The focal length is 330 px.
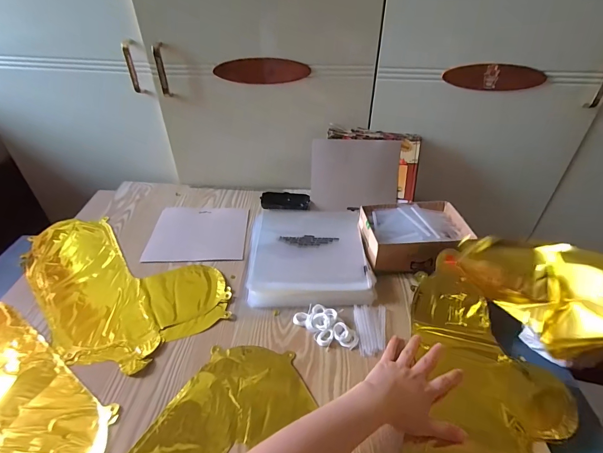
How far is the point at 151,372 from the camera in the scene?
472 millimetres

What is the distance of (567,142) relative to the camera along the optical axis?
0.73 m

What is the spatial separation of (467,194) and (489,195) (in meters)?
0.06

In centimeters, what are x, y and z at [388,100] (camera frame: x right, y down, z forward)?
(18.8, -27.2, 72.4)

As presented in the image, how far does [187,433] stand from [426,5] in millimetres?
789

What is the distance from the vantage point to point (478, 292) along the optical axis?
20.66 inches

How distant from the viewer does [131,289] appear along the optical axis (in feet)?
1.95

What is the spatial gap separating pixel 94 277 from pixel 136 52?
1.548ft

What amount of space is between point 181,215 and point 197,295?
9.72 inches

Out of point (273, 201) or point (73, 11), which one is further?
point (73, 11)

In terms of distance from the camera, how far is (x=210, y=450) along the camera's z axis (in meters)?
0.40

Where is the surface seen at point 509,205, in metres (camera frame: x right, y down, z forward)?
(0.498, -0.049, 0.797)

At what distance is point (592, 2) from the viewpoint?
571mm

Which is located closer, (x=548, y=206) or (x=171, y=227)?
(x=171, y=227)

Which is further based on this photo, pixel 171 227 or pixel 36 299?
pixel 171 227

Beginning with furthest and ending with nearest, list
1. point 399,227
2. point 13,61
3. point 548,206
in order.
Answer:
point 13,61
point 548,206
point 399,227

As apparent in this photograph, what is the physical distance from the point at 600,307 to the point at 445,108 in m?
0.47

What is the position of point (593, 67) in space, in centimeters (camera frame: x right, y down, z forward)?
(55.7, -30.3, 63.6)

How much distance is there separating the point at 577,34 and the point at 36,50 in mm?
1497

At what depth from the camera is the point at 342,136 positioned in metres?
0.74

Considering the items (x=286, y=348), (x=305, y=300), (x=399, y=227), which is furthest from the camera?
(x=399, y=227)

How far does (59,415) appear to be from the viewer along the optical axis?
0.43m

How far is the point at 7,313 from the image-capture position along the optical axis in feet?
1.81
